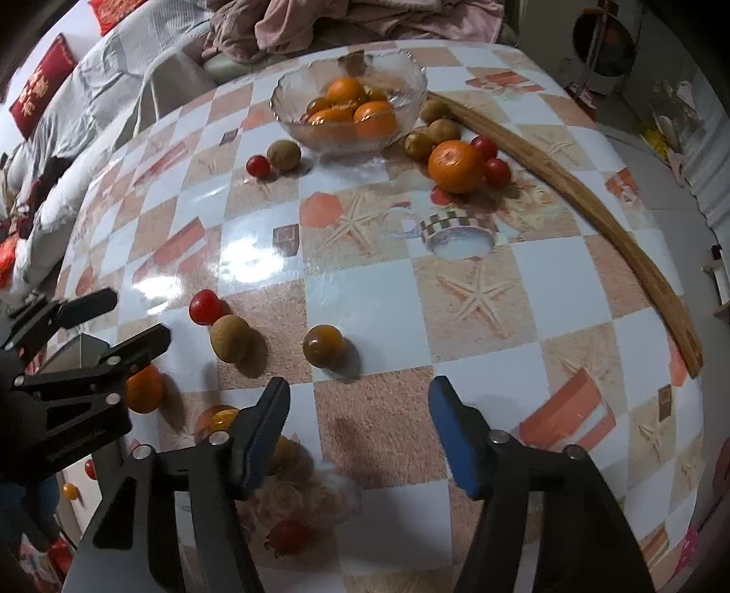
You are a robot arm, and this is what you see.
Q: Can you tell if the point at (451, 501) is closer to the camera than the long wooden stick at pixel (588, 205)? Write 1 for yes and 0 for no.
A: 1
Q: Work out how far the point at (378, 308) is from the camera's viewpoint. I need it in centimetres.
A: 15.9 cm, roughly.
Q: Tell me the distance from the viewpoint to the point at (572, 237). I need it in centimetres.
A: Maybe 15.0 cm.
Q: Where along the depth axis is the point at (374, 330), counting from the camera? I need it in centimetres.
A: It's roughly 15.5 cm from the lens.
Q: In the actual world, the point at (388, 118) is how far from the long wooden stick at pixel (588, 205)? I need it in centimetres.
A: It comes to 15.6 cm.
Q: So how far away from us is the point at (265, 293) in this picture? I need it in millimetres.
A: 173 mm or so.
